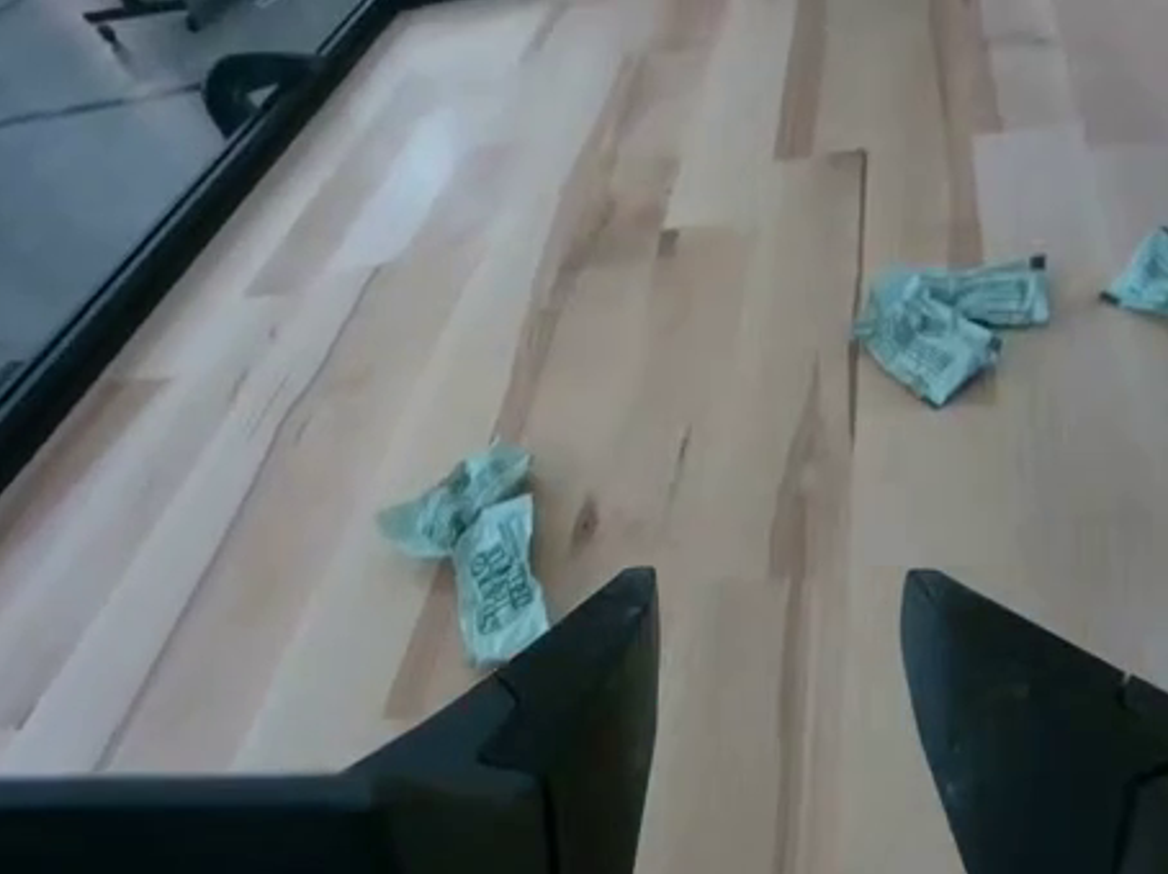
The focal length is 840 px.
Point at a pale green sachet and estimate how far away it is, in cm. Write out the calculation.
Pixel: (423, 525)
Edges: (396, 544), (528, 464)
Span in pixels = sqrt((528 - 396)**2 + (544 - 464)**2) = 154 px
Actual span ~ 4.8 cm
Depth = focal length * actual span / span in pixels = 840 * 4.8 / 154 = 26.2 cm
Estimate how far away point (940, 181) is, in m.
0.337
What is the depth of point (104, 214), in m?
2.498
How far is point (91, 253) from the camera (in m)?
2.357
